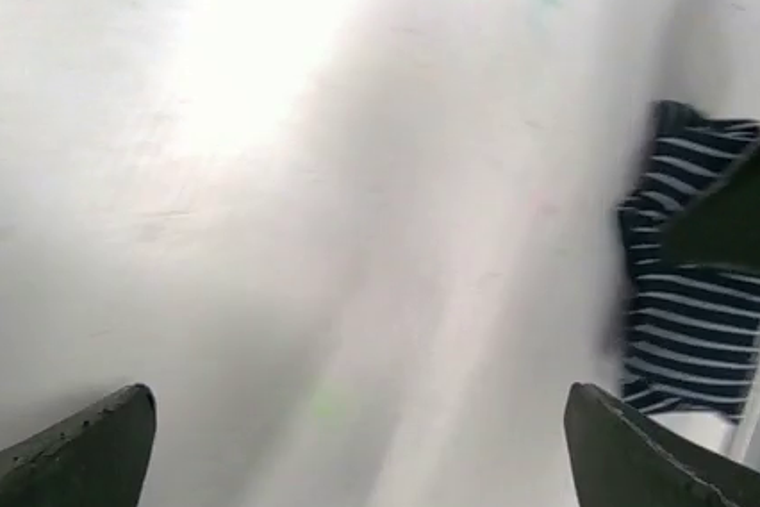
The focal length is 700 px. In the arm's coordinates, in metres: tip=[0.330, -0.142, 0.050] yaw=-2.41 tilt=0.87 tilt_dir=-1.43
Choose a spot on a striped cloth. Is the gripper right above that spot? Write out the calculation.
Striped cloth: at (696, 318)
Going straight down, the gripper lands at: (281, 354)
Gap right in the picture ≈ 0.161 m
Gap up in the picture ≈ -0.006 m (measured in the arm's xy plane; from this camera angle, the point appears above the landing spot)
Picture right, in the arm's axes = (cos(yaw), sin(yaw)) = (cos(-2.41), sin(-2.41)) = (-0.744, -0.668)
Picture up, in the arm's axes = (-sin(yaw), cos(yaw)) = (0.668, -0.744)
Move = gap right * picture right + gap up * picture up = 0.161 * (-0.744, -0.668) + (-0.006) * (0.668, -0.744) = (-0.124, -0.103) m
New position = tip + move = (0.330, -0.142) + (-0.124, -0.103) = (0.206, -0.245) m
Distance to move = sqrt((-0.124)^2 + (-0.103)^2) = 0.161 m
Lined up (within 0.02 m)? 0.161 >= 0.02, so no
